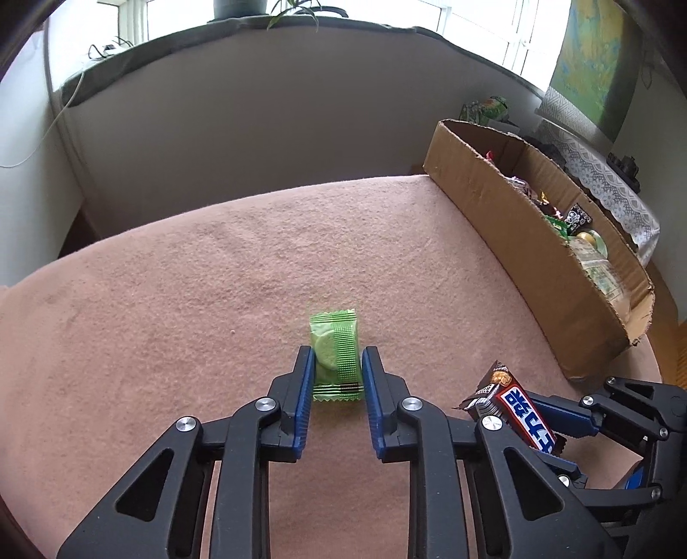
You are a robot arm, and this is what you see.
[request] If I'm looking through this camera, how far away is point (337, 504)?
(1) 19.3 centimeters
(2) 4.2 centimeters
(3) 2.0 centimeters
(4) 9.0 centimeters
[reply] 4
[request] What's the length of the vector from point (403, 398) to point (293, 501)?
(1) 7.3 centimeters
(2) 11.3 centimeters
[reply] 1
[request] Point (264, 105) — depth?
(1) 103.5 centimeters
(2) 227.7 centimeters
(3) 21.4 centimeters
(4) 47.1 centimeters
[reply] 4
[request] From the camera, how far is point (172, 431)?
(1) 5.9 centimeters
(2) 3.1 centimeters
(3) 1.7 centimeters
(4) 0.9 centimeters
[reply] 1
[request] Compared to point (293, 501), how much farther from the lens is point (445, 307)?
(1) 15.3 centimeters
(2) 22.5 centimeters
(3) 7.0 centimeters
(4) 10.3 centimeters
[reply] 3
